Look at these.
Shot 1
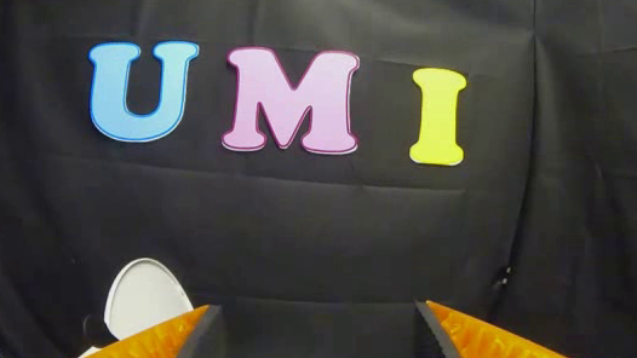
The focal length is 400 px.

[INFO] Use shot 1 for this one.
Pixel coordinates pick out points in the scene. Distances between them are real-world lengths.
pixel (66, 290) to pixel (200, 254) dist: 442mm.
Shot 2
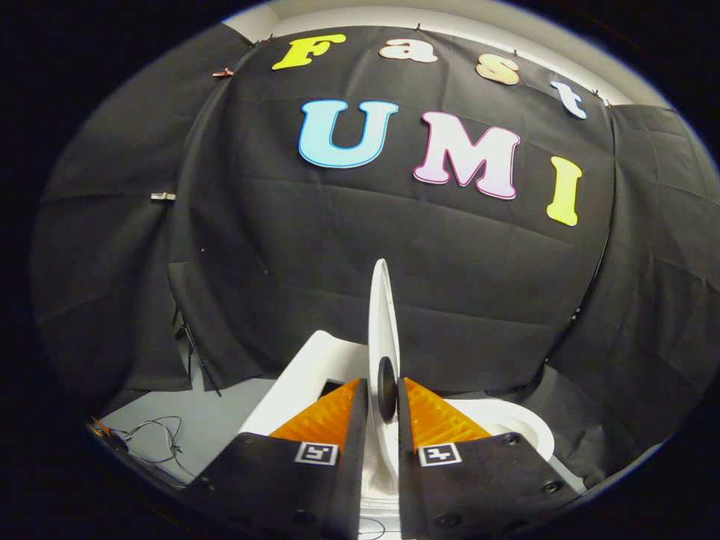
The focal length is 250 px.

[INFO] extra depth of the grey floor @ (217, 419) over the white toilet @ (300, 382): 385mm.
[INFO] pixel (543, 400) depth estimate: 792mm.
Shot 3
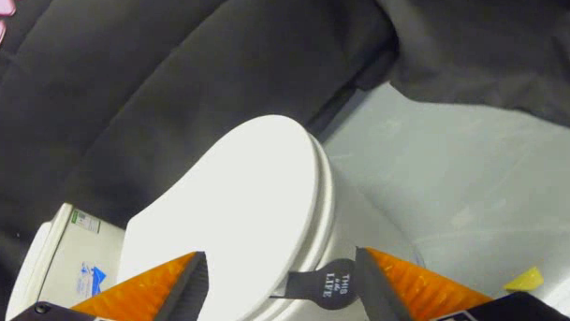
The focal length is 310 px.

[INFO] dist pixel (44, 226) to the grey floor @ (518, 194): 1062mm.
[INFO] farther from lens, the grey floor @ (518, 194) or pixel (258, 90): Pixel (258, 90).
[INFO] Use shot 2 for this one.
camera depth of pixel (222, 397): 829mm.
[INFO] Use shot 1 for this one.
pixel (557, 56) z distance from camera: 1036mm.
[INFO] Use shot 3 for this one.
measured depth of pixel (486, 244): 558mm.
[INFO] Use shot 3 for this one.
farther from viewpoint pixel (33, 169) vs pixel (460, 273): Pixel (33, 169).
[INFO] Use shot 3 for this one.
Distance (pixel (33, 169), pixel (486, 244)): 1254mm.
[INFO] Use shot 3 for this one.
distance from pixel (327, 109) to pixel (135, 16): 654mm.
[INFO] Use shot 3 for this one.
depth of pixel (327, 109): 970mm.
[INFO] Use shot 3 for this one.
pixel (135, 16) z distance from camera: 585mm.
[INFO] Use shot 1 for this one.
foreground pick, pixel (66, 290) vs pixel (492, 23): Pixel (66, 290).
